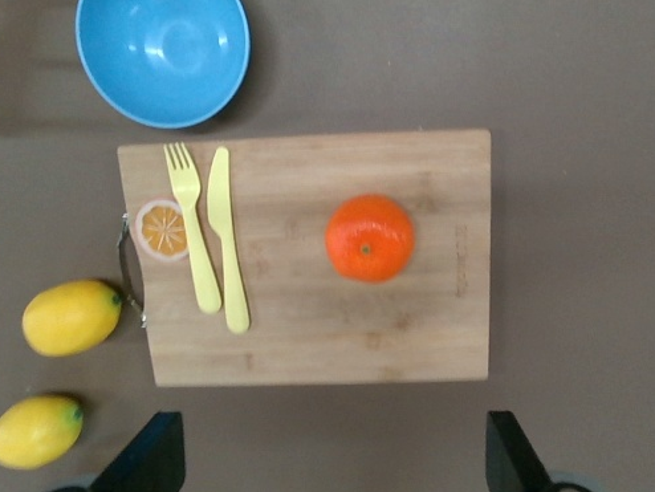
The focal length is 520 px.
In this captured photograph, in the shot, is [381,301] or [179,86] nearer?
[179,86]

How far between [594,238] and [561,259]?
3.5 cm

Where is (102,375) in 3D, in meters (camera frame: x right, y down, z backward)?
(-0.229, 0.133, -0.549)

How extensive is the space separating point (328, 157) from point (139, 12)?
192mm

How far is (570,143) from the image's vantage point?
43.3 cm

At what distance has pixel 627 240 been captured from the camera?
450 mm

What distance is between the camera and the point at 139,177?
0.473 m

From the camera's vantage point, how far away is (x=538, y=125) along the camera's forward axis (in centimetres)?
43.2

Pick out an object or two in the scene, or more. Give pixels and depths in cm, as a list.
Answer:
- orange (367, 238): 40.9 cm
- wooden cutting board (318, 344): 49.7 cm

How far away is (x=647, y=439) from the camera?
0.503 m

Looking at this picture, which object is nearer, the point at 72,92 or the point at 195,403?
the point at 72,92

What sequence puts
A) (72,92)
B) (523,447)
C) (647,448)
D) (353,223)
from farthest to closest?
1. (647,448)
2. (72,92)
3. (353,223)
4. (523,447)

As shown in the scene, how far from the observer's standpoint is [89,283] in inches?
19.56

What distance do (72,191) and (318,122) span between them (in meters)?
0.242

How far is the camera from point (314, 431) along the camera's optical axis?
1.775 feet

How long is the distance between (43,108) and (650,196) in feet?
1.819

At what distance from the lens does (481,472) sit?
533 mm

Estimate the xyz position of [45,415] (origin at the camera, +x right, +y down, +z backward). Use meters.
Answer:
(-0.271, 0.164, -0.523)
